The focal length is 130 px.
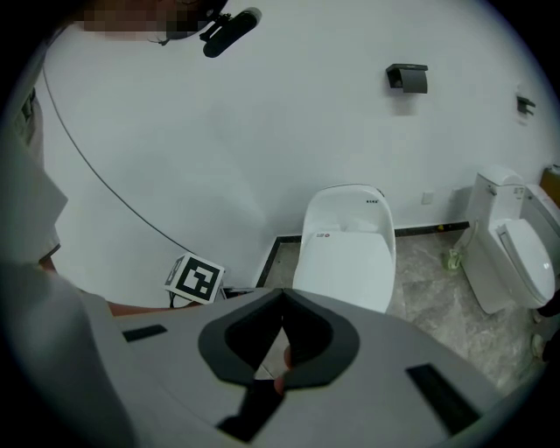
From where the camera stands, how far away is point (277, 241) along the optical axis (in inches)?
50.59

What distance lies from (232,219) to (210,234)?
0.615 feet

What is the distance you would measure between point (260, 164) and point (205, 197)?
415 millimetres

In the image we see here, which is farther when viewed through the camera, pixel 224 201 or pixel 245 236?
pixel 245 236

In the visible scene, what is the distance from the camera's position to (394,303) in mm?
571

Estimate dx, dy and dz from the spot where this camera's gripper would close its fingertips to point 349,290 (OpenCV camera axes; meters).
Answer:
(0.236, 0.171, 0.286)

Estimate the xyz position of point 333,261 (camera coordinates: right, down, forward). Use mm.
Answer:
(204, 142, 489)

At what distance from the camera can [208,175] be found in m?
0.668

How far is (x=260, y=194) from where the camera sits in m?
1.004

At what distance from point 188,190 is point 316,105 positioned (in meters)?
0.763

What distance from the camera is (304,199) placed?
91.8 cm

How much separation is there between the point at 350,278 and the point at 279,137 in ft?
2.577

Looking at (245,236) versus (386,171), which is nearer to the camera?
(386,171)

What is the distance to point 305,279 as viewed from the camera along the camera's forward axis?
0.487 meters

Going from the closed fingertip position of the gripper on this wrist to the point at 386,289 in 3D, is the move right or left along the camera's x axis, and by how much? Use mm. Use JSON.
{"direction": "right", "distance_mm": 349}

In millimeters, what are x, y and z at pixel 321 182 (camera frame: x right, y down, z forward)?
(251, -270, 795)

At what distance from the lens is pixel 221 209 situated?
2.438 ft

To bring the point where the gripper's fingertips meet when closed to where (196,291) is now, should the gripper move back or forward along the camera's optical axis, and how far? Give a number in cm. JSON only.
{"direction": "forward", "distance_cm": 4.5}

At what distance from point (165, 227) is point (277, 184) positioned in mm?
708

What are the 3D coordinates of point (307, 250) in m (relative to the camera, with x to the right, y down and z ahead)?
(0.116, 0.116, 0.585)

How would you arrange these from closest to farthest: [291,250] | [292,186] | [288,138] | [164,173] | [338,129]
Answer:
[164,173] → [338,129] → [288,138] → [292,186] → [291,250]

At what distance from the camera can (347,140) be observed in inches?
22.99

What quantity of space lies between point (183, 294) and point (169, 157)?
25.84 inches

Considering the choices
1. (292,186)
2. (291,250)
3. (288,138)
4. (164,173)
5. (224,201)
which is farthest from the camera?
(291,250)

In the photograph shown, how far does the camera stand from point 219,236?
0.716m

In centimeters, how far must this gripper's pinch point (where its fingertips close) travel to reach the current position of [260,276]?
97.5

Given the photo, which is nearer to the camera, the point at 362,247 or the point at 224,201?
the point at 362,247
